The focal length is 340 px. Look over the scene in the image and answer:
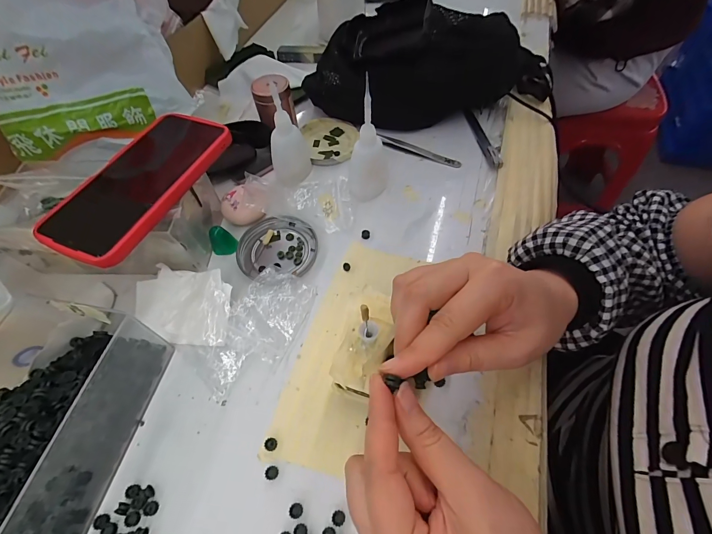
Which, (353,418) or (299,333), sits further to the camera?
(299,333)

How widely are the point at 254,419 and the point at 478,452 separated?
16.9cm

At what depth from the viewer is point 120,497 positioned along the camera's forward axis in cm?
23.4

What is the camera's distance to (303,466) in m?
0.242

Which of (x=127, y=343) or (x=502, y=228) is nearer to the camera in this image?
(x=127, y=343)

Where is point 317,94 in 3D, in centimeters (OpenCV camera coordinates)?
(-5.0, -22.2, 43.3)

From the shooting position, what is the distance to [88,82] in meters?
0.363

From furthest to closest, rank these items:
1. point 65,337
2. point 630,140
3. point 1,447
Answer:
point 630,140, point 65,337, point 1,447

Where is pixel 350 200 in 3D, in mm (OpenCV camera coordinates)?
(-6, -72, 363)

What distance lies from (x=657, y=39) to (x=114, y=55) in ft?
3.446

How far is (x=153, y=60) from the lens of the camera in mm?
380

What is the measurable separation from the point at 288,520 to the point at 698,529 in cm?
22.6

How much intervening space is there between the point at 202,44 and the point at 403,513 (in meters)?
0.590

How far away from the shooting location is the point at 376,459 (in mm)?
152

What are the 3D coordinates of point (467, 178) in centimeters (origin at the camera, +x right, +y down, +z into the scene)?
(12.7, -10.2, 38.3)

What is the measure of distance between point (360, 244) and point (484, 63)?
23.9 centimetres

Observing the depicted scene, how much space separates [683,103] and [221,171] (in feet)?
5.933

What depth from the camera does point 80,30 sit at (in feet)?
1.128

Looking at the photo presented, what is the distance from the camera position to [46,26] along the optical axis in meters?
0.328

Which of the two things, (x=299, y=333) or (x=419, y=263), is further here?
(x=419, y=263)

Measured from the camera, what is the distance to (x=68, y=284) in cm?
32.7

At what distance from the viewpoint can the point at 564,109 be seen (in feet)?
2.912

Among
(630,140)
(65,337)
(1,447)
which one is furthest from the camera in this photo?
(630,140)
